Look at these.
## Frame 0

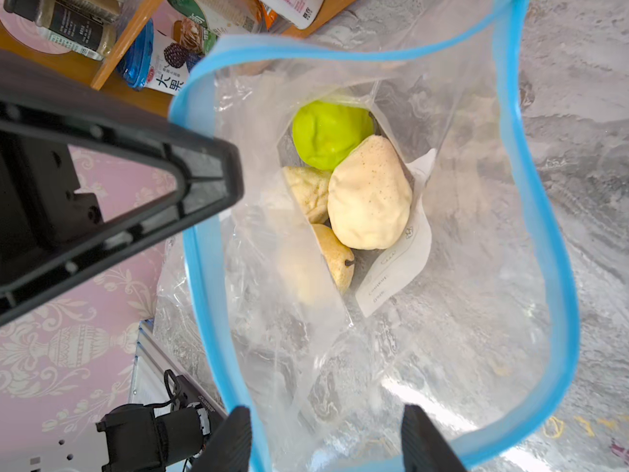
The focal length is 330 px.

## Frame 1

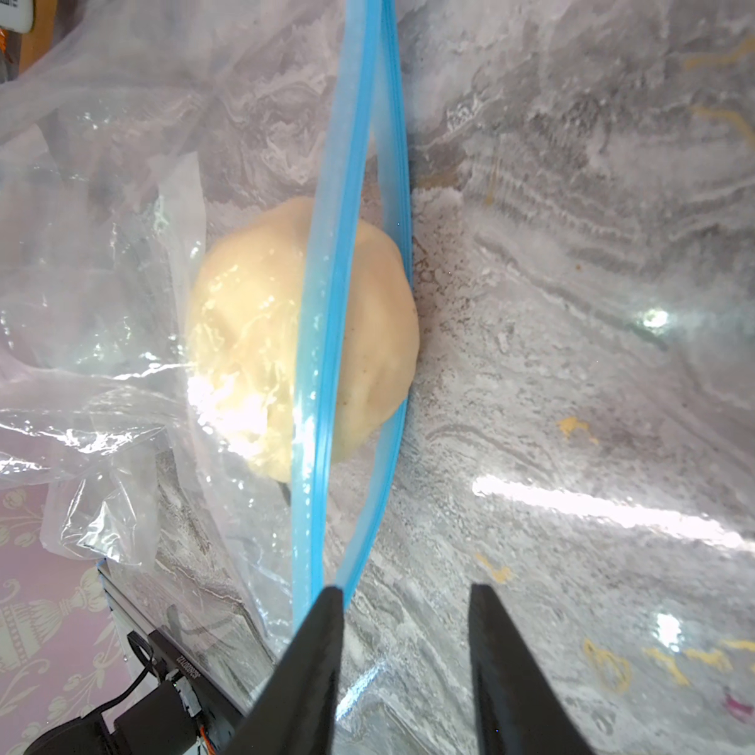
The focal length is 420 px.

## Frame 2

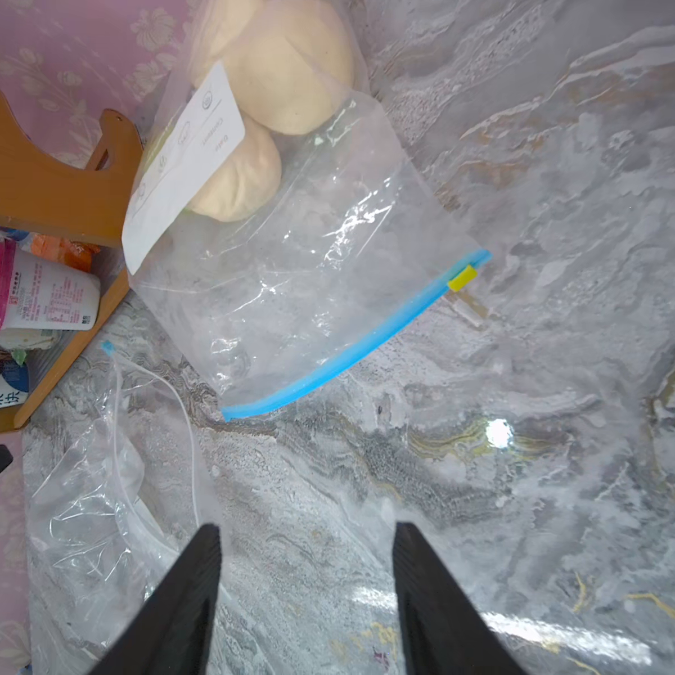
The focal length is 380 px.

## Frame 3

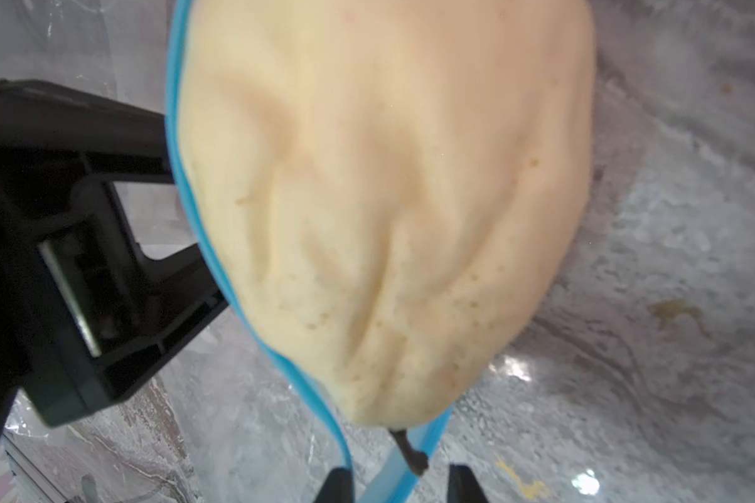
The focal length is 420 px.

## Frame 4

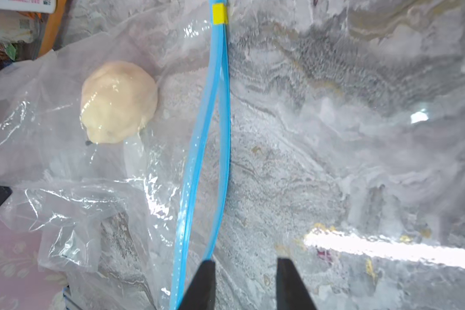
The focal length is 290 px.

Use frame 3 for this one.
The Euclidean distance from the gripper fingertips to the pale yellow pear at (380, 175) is 7.2 centimetres.
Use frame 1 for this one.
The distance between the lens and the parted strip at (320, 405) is 11.0 centimetres.
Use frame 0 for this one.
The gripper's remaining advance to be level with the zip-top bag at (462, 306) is 15.1 centimetres.
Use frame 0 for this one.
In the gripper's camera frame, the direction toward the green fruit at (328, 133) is up.
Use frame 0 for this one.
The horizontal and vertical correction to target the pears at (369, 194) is 3.4 centimetres to the right and 0.2 centimetres up.
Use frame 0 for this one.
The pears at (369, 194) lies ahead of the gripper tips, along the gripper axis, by 18.0 centimetres.
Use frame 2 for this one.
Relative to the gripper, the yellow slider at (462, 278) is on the right.
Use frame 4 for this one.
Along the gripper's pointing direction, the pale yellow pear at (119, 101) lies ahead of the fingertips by 18.4 centimetres.
